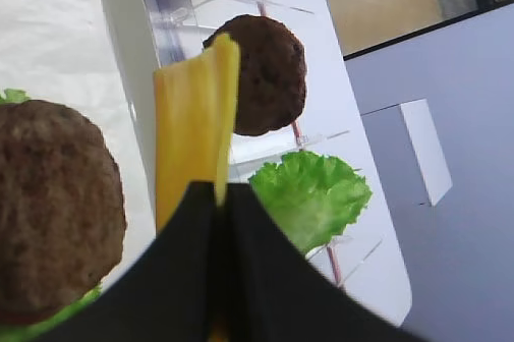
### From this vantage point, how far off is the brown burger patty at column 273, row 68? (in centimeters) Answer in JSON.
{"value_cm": 35.4}

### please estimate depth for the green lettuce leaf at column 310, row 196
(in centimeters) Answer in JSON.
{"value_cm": 36.2}

